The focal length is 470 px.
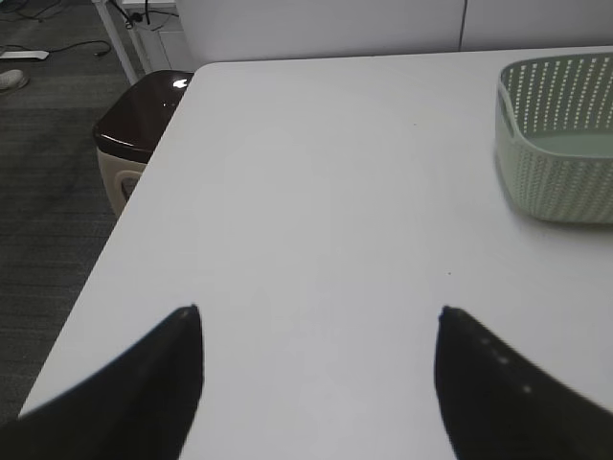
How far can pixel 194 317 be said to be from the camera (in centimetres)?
11.3

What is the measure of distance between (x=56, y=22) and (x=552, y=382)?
2.83 m

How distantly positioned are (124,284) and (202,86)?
0.34 metres

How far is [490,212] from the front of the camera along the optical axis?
47.0 centimetres

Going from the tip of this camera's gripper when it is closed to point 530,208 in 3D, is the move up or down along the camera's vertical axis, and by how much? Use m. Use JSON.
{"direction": "up", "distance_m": 0.040}

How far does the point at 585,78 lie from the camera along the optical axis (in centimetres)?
47.5

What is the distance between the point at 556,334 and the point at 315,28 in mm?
488

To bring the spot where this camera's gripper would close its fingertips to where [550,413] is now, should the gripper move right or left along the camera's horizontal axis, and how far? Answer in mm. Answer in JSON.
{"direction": "right", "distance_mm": 35}

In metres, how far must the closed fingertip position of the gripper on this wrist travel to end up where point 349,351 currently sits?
0.27

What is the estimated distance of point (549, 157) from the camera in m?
0.37

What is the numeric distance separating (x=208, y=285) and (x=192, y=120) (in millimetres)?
267

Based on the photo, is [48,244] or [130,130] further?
[48,244]

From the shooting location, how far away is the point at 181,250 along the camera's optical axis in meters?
0.46

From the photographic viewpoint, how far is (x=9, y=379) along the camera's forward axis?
3.517 ft

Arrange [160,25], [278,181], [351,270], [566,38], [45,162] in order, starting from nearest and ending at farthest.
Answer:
[351,270] → [278,181] → [566,38] → [160,25] → [45,162]

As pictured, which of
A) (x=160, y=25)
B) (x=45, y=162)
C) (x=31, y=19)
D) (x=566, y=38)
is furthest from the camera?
(x=31, y=19)

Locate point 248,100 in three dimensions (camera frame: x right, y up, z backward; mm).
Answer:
(-82, 157, -633)

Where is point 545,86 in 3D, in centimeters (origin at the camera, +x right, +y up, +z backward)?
(24.0, 13.3, -48.3)

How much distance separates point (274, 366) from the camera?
371mm

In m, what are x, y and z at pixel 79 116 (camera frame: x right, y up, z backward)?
(-0.876, 0.382, -1.802)

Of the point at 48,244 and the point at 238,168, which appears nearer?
the point at 238,168

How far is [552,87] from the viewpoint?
48.3 centimetres

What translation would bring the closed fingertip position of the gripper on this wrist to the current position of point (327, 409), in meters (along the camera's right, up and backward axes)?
(0.011, -0.109, -0.226)

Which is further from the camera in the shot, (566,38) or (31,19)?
(31,19)

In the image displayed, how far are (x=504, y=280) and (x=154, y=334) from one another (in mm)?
373

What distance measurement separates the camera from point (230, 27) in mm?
660

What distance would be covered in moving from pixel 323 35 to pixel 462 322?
62.0cm
